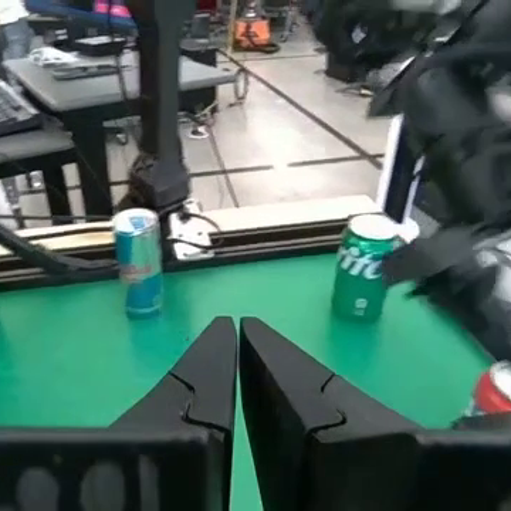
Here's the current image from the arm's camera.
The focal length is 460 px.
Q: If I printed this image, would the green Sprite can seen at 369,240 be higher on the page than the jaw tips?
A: Yes.
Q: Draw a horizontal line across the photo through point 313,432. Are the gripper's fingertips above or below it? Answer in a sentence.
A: The gripper's fingertips appear above point 313,432 in the photo.
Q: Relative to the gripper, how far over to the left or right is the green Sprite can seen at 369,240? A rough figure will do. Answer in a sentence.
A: The lateral move that lines the hand up with the green Sprite can seen at 369,240 is 18 cm to the right.
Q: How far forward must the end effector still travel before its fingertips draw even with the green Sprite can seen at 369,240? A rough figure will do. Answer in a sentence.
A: The remaining forward travel before the fingers are even with the green Sprite can seen at 369,240 is 39 cm.
